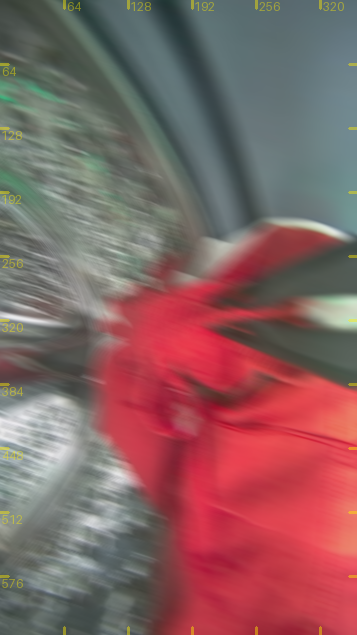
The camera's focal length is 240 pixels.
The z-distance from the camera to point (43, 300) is 293 mm.
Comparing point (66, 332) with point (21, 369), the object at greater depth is point (66, 332).
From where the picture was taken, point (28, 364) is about 274 mm away.
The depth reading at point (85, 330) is 325 mm.
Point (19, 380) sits 263 mm from the camera.
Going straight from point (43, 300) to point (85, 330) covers 62 mm.
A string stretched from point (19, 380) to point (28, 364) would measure 20 mm.
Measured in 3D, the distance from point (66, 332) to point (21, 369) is 66 mm.
